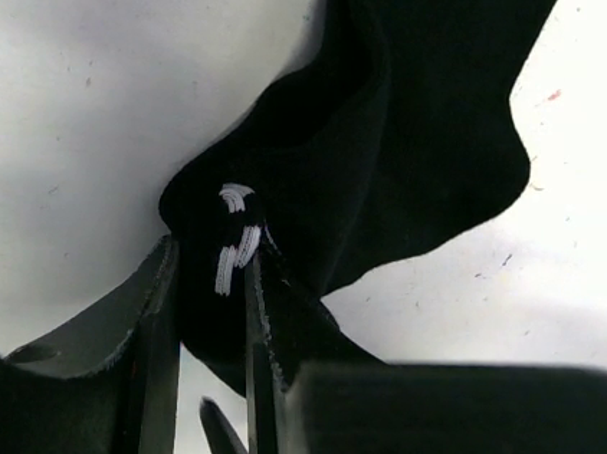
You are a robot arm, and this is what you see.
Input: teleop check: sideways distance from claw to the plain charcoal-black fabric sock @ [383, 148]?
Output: 4.8 cm right to line up with the plain charcoal-black fabric sock @ [383, 148].
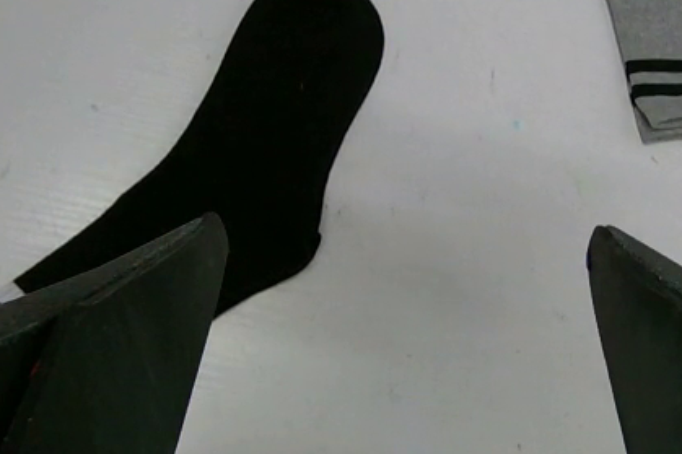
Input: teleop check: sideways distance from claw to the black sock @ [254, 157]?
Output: 9.2 cm left to line up with the black sock @ [254, 157].
